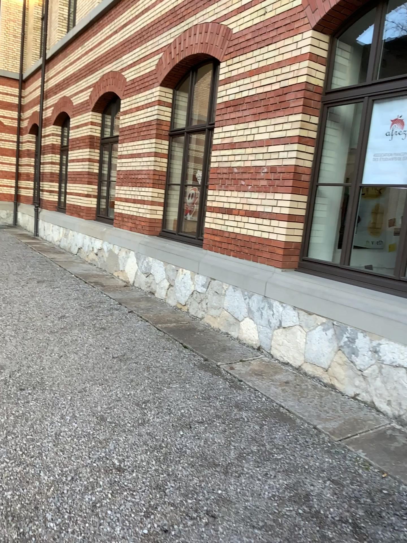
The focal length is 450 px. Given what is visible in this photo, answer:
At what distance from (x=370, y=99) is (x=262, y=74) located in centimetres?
128

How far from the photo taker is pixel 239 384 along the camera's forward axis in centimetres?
389

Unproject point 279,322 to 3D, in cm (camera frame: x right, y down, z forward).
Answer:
(78, 58, 455)

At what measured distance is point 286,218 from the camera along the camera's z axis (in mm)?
4699

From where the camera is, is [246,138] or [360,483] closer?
[360,483]

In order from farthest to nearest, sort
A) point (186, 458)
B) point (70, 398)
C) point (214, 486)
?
point (70, 398) > point (186, 458) > point (214, 486)

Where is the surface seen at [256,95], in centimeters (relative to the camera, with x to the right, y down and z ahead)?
(58, -184, 486)

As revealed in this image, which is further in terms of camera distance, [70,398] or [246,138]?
[246,138]

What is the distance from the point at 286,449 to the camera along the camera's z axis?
2910mm

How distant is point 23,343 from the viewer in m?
4.38

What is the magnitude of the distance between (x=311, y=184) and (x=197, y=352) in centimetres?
209

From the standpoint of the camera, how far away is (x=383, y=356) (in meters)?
3.53

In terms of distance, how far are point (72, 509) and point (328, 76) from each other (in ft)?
13.9

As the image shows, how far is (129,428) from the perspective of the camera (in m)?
3.01

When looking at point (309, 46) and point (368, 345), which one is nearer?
point (368, 345)

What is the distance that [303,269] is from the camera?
458 cm

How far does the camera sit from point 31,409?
3162 millimetres

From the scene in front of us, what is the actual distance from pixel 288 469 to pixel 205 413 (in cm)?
80

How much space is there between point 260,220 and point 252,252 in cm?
36

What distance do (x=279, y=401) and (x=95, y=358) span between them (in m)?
1.76

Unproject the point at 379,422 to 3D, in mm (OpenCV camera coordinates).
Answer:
(1317, 1166, 3344)

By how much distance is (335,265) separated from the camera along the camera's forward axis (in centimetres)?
448

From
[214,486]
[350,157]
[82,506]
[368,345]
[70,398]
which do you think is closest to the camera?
[82,506]
